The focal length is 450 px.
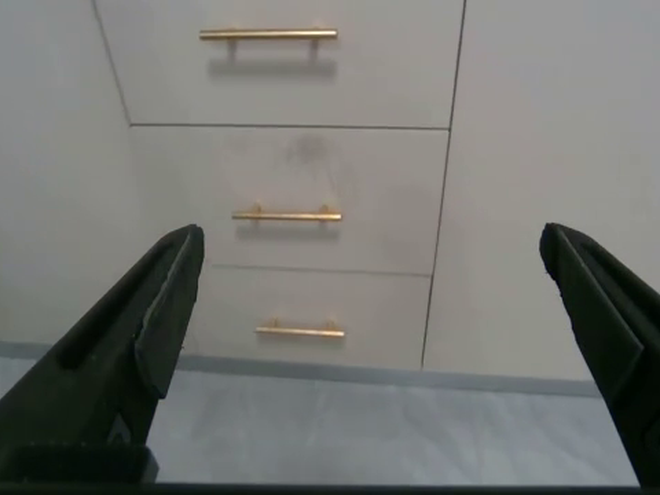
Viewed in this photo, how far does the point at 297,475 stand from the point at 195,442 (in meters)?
0.20

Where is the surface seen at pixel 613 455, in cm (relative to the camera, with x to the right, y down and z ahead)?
(49.0, 36.0, 76.5)

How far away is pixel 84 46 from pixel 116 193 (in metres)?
0.21

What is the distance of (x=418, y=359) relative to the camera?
0.89m

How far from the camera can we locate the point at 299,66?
0.55 metres

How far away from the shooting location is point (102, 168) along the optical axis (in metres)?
0.67

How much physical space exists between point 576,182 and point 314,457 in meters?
0.62

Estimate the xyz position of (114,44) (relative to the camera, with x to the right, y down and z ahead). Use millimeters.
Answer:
(-259, -245, 549)

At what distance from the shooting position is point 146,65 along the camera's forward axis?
0.56 m

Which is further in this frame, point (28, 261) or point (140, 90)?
point (28, 261)

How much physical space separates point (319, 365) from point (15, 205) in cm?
60.3

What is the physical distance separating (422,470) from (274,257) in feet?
1.45

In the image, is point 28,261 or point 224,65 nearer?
point 224,65

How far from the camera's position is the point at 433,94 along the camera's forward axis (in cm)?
56.1

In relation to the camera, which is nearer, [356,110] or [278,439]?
[356,110]

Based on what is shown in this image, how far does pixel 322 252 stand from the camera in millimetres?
726

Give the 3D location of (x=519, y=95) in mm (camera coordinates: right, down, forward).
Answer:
(234, -189, 553)

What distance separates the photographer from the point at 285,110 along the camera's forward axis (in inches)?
23.16

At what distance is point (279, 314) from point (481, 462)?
440 mm

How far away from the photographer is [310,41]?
0.53m

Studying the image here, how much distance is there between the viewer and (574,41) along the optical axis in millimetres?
511
